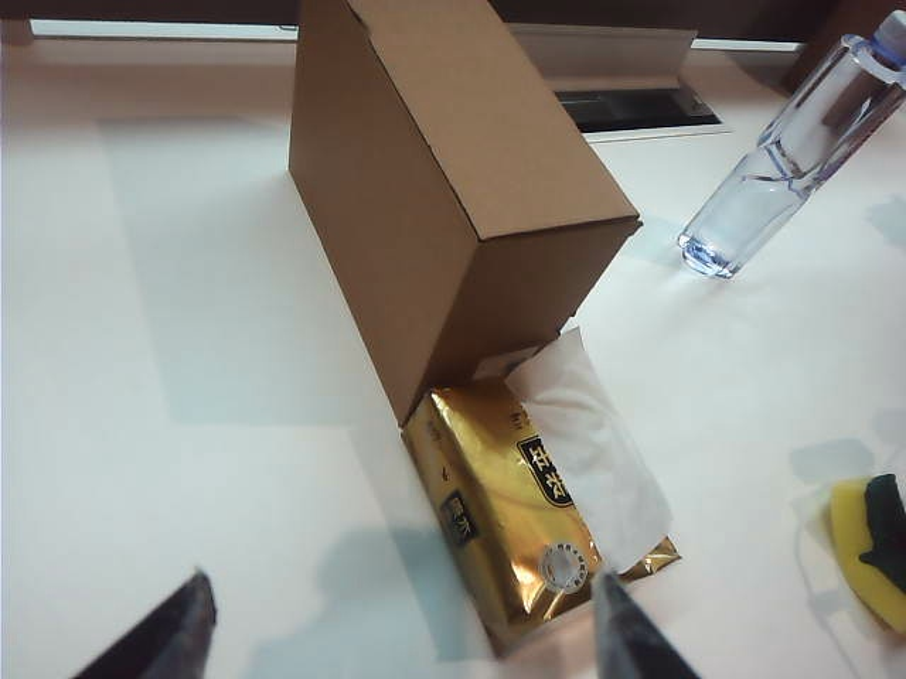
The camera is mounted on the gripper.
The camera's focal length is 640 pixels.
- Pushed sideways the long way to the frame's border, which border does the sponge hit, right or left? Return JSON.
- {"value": "left"}
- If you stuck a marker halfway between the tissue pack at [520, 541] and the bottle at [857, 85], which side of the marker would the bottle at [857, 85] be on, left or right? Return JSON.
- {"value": "right"}
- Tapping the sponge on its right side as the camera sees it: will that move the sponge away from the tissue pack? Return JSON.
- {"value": "no"}
